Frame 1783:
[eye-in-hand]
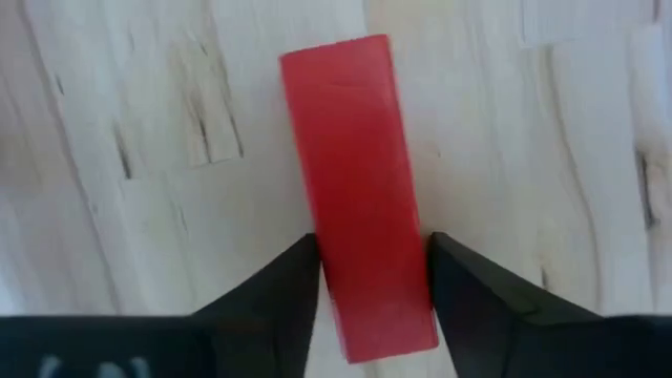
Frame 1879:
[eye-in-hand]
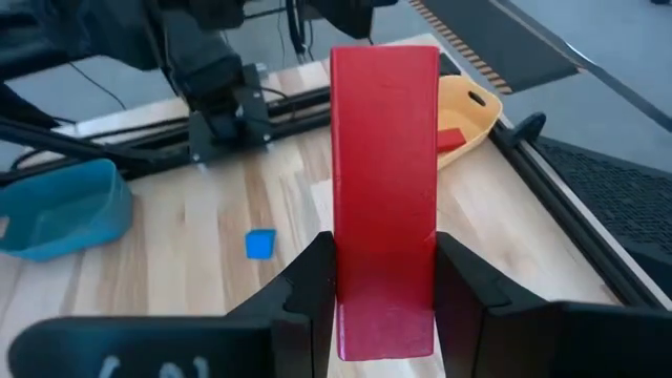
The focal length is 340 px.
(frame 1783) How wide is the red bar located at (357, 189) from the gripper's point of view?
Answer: Approximately 0.029 m.
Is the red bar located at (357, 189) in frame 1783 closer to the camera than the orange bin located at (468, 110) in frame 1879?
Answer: Yes.
